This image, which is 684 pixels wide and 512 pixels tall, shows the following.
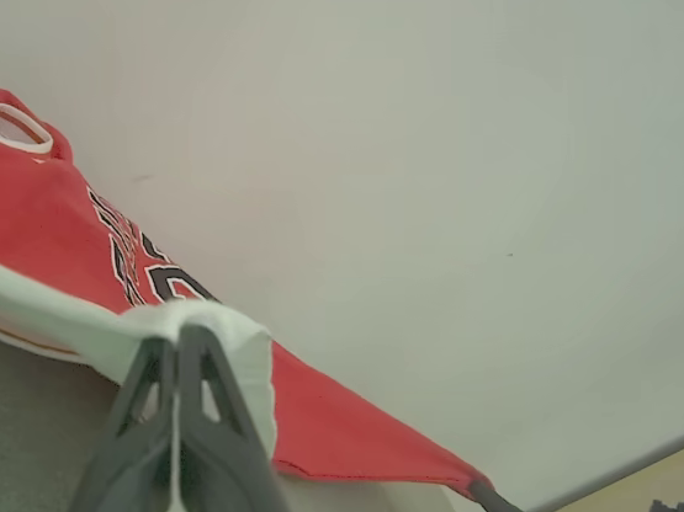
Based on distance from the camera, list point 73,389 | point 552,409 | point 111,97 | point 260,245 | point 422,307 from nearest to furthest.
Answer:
point 73,389 → point 111,97 → point 260,245 → point 422,307 → point 552,409

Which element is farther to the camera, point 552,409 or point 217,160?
point 552,409

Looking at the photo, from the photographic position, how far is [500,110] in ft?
1.927

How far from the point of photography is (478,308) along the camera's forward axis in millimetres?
747

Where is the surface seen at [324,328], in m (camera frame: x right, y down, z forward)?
(-0.018, 0.079, 0.670)

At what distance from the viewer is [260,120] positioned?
0.487 metres

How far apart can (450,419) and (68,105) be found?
0.674m

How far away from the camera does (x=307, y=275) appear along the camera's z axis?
610 mm

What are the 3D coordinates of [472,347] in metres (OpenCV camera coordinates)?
(0.154, 0.114, 0.790)

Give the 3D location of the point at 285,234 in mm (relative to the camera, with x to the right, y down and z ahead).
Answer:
(-52, -20, 567)

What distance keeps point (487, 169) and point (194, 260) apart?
0.931ft

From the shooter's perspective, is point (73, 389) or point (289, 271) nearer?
point (73, 389)

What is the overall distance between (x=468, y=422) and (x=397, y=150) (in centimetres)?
48.5

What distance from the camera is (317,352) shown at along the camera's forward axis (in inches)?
27.10

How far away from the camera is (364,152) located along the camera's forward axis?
1.810 ft

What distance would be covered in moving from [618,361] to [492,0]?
0.601m

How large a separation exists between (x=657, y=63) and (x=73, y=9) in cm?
49.4

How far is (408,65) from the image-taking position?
52.0 centimetres

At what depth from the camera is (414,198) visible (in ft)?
1.993

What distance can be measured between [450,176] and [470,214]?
0.189 feet

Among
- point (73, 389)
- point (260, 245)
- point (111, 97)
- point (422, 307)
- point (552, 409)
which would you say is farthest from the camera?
point (552, 409)

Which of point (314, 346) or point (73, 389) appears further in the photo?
point (314, 346)

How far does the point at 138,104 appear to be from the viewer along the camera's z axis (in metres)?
0.428
